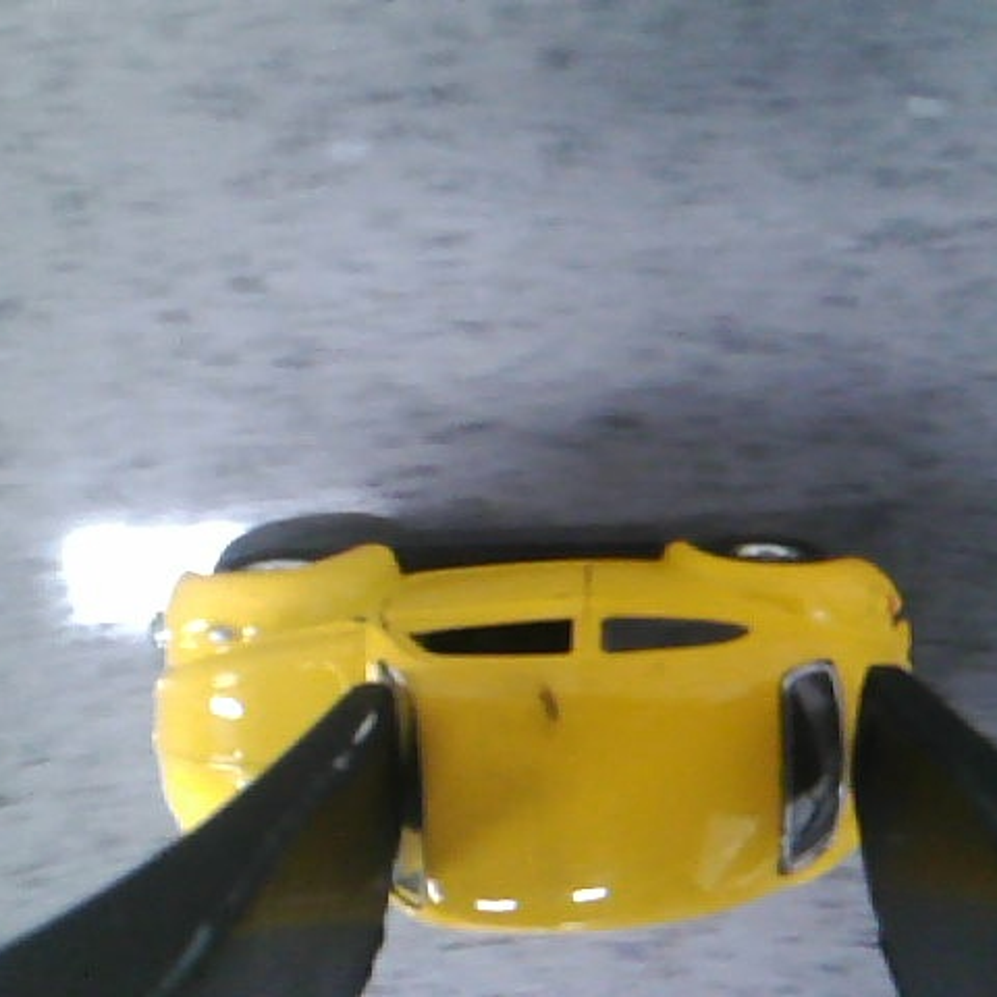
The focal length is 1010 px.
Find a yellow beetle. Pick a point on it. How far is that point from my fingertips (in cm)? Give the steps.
Where the fingertips would meet: pixel (644, 752), depth ≈ 11.7 cm
Yellow beetle: pixel (628, 717), depth ≈ 11.1 cm
Forward = object depth - fingertip depth = 11.1 - 11.7 = -0.6 cm
Right of the fingertips ≈ -0.2 cm
Down from the fingertips ≈ -0.5 cm
Total distance = √(forward² + right² + down²) = √((-0.6)² + (-0.2)² + (-0.5)²) = 0.8 cm
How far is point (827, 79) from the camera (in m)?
0.141
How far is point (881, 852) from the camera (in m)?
0.112
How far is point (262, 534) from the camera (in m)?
0.146
